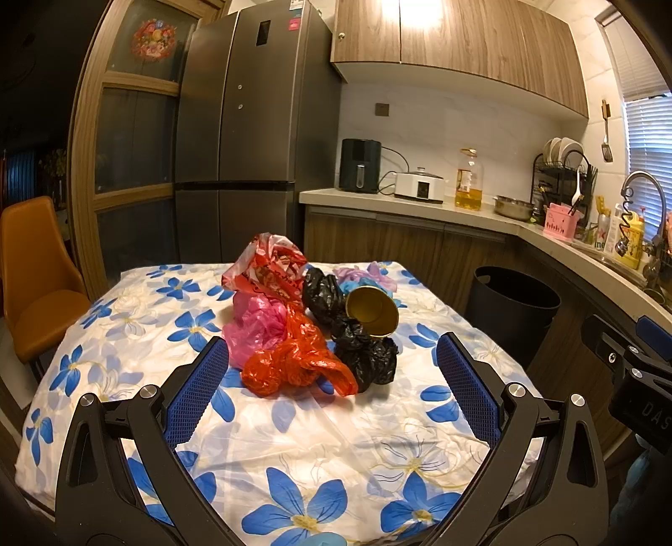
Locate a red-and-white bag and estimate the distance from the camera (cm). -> column 269, row 269, 35 centimeters
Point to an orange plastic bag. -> column 294, row 361
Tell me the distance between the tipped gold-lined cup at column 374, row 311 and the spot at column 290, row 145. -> 82 centimeters
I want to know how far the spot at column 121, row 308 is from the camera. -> 35 centimeters
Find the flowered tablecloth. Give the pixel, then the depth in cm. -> column 336, row 454, 20 centimeters
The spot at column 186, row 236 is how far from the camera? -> 122 centimeters
